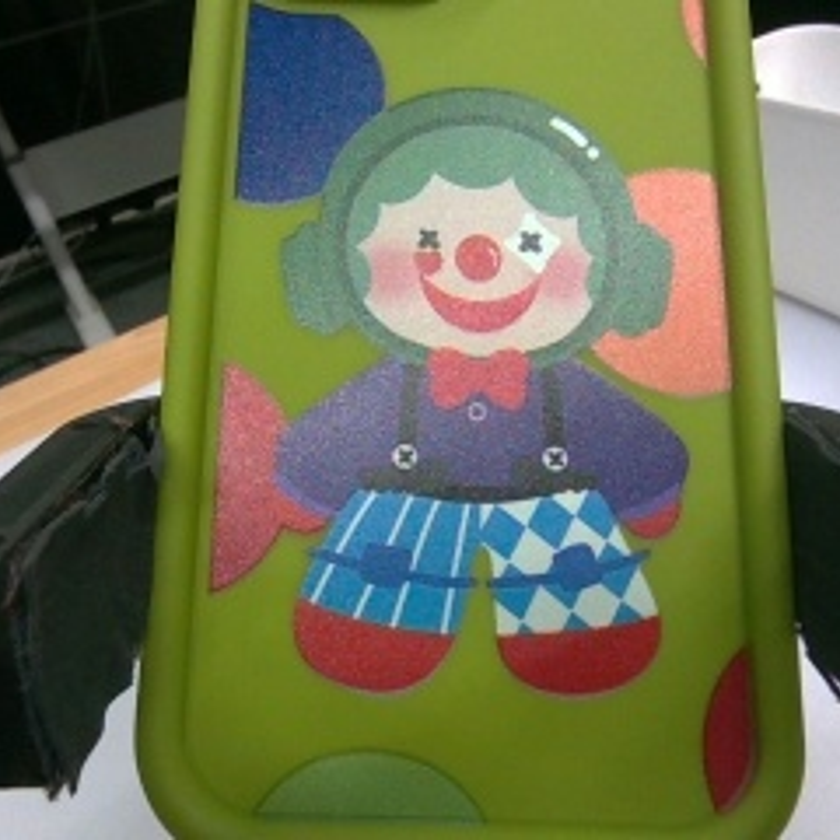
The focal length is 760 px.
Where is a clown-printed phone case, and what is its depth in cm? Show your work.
Pixel: (470, 638)
Edge pixels: (166, 418), (775, 418)
Size in pixels = 775 - 166 = 609 px
Physical size ≈ 6.7 cm
Distance = focal length × physical size / size in pixels = 760 × 6.7 / 609 = 8.4 cm
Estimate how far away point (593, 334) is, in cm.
8.6
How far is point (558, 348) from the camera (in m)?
0.086
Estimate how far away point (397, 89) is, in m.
0.092
